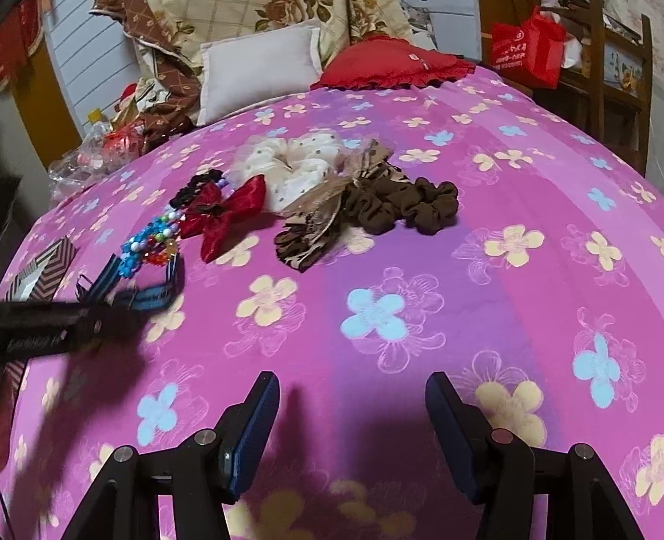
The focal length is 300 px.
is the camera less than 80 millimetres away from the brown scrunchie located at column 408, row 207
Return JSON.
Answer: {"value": false}
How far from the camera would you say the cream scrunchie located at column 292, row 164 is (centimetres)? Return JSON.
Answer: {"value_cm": 26.6}
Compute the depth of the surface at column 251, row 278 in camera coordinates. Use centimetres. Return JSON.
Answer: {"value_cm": 20.3}
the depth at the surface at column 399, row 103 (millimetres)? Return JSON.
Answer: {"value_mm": 451}
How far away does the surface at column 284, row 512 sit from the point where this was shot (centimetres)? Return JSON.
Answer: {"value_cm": 9.6}
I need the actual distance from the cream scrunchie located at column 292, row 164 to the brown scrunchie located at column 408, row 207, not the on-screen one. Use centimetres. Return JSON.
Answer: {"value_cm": 12.7}
